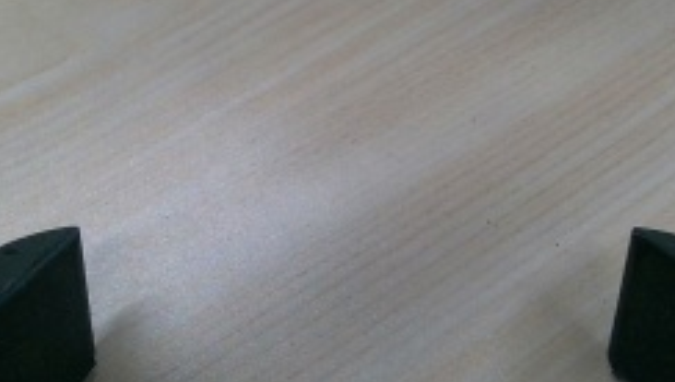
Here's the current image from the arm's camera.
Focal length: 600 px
Query: Distance of the spot at pixel (208, 333) from the lens?
Result: It's about 13.4 centimetres away.
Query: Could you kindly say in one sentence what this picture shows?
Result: The picture shows a close view of a bare, light-coloured surface with a wood grain, with two dark gripper fingers at the lower left and lower right edges.
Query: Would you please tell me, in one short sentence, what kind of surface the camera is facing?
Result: The camera is facing a pale, wood-look surface with a slight sheen.
Query: Need depth of the spot at pixel (31, 311) from the camera.
Result: Around 8.0 centimetres.
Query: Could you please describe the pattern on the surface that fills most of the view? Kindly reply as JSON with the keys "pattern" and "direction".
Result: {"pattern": "fine wood-grain streaks", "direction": "diagonal, rising from lower left to upper right"}
